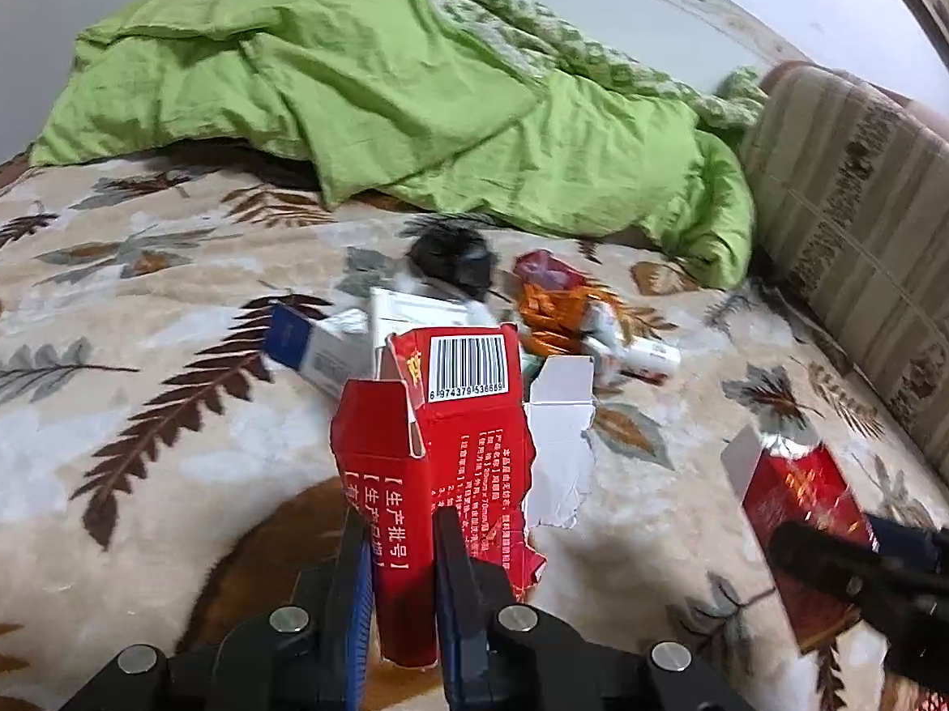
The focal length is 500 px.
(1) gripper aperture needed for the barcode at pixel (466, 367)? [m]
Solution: 0.016 meters or so.
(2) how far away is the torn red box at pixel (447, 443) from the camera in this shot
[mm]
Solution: 119 millimeters or so.
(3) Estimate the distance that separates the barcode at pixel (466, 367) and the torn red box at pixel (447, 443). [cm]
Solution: Just about 2.0 centimeters.
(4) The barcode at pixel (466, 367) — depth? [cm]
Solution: Roughly 12.6 centimeters from the viewpoint.
